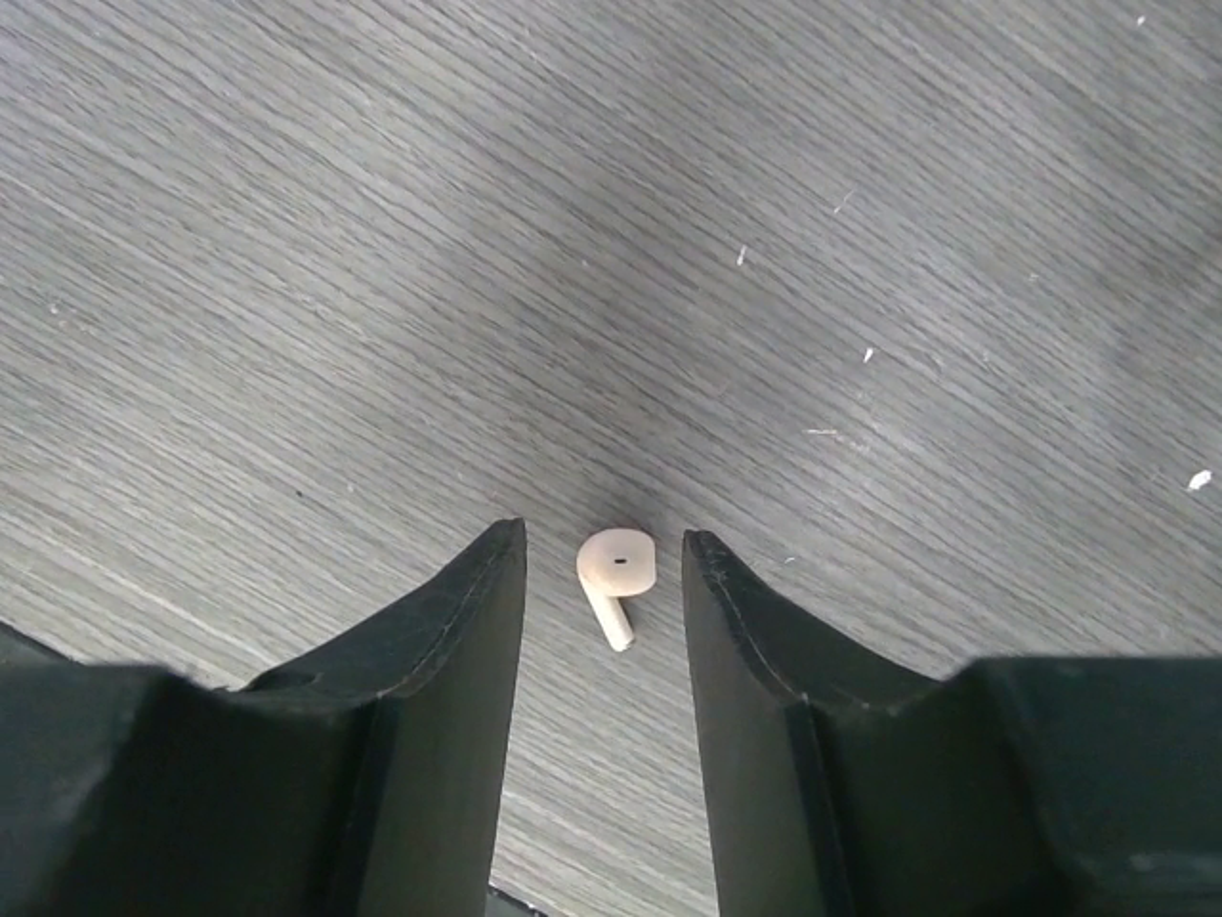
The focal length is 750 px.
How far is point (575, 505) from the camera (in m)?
0.17
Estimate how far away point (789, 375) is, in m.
0.16
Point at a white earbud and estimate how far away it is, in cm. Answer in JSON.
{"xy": [617, 564], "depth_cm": 17.3}
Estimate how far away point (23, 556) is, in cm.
18.2
